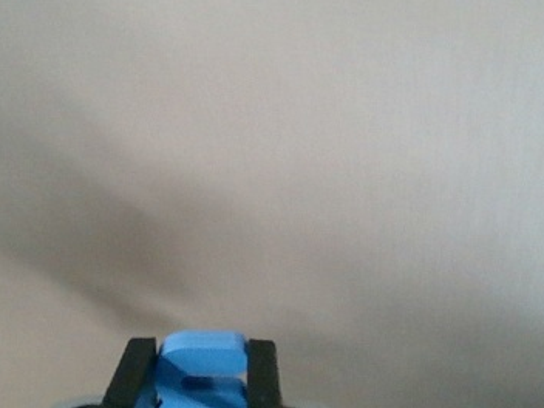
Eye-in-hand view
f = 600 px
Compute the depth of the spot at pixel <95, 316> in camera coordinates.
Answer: 0.210 m
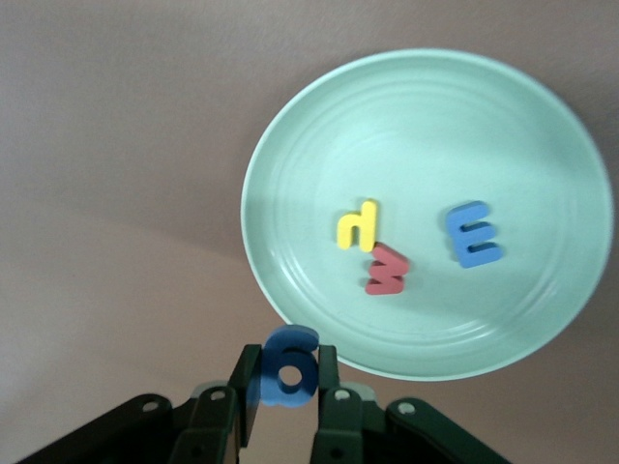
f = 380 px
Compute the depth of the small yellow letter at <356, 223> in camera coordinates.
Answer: 0.229 m
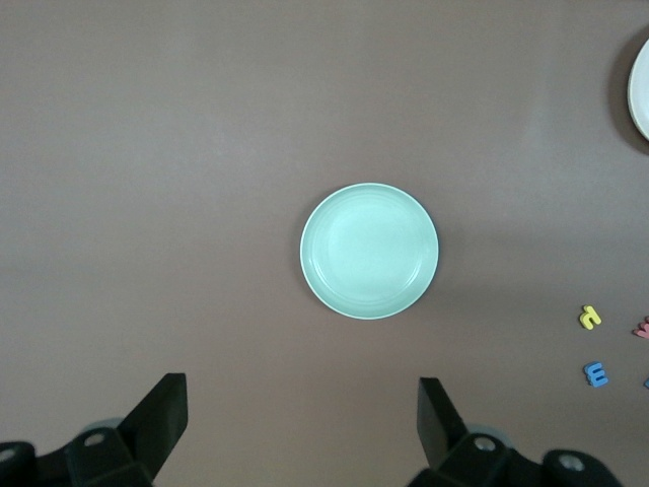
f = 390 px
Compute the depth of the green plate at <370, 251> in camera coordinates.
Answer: 0.588 m
